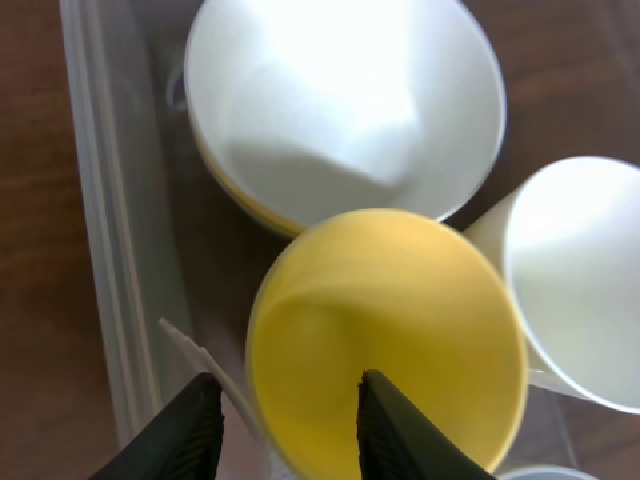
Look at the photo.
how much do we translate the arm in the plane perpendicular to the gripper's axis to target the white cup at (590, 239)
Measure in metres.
Right 0.117 m / up 0.002 m.

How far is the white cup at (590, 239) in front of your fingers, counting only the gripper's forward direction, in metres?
0.074 m.

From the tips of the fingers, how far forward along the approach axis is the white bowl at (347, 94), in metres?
0.145 m.

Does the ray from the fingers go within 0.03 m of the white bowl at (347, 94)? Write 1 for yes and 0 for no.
0

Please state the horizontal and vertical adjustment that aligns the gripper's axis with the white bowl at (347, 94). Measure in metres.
Right 0.032 m / up 0.044 m.

